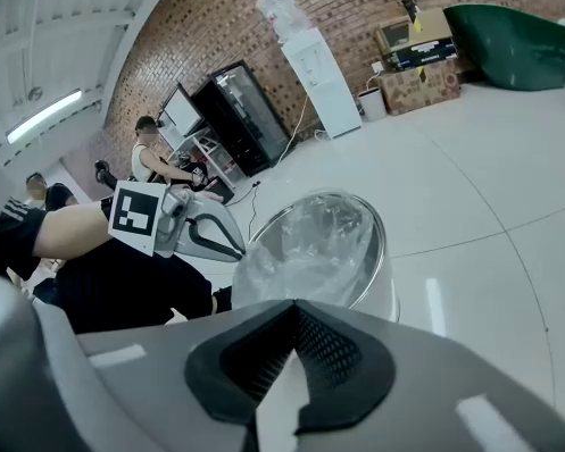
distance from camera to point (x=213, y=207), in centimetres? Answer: 24.8 cm.
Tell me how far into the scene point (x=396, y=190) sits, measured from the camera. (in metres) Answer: 0.588 m.
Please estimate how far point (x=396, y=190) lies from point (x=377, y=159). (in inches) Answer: 11.6 in.
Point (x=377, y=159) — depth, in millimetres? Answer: 788 mm.
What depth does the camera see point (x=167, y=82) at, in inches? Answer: 62.0 in.
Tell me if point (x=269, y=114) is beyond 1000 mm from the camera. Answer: Yep.
